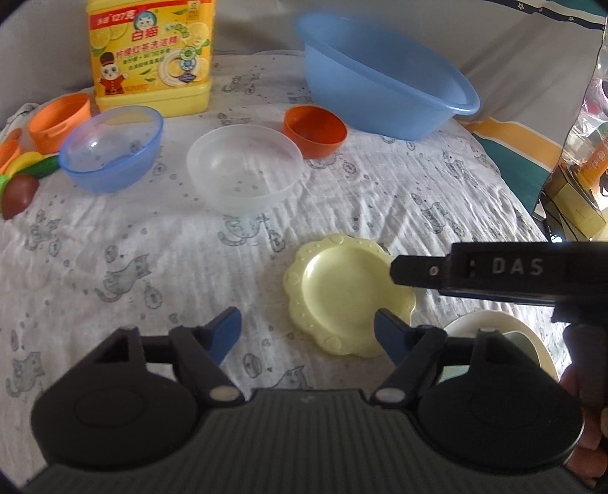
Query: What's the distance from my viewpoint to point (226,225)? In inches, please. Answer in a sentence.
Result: Relative to the camera, point (226,225) sits at a depth of 8.5 inches.
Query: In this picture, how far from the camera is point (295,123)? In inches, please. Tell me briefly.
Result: The distance between the lens and point (295,123) is 11.1 inches.
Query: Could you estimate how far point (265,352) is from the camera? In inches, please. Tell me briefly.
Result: The depth at point (265,352) is 6.5 inches.
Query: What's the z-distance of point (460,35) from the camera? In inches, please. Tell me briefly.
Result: Along the camera's viewing axis, point (460,35) is 14.3 inches out.
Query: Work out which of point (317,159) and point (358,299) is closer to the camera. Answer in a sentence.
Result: Out of point (317,159) and point (358,299), closest to the camera is point (358,299).
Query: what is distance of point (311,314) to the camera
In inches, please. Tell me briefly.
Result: Point (311,314) is at a depth of 7.2 inches.
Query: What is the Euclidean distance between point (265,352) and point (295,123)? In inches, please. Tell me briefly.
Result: The estimated distance from point (295,123) to point (265,352) is 9.0 inches.
